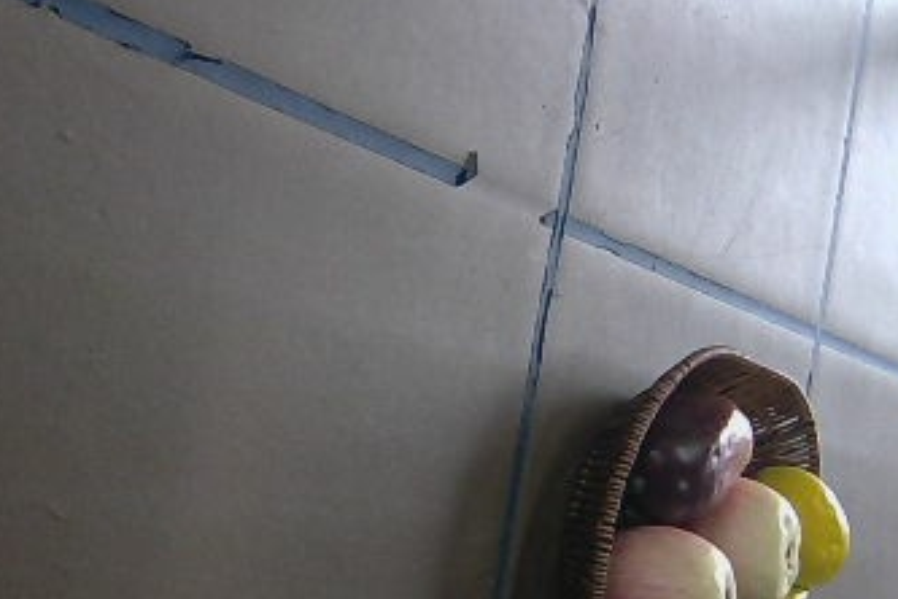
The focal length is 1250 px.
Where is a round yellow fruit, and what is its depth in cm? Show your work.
Position in the image: (826, 540)
Edge pixels: (790, 468), (832, 579)
Apparent span = sqrt((832 - 790)^2 + (579 - 468)^2) = 119 px
True span ≈ 7.3 cm
Distance from the camera = focal length * true span / apparent span = 1250 * 7.3 / 119 = 76.7 cm
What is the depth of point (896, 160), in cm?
104.9
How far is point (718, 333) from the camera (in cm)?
80.7
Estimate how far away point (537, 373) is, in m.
0.640
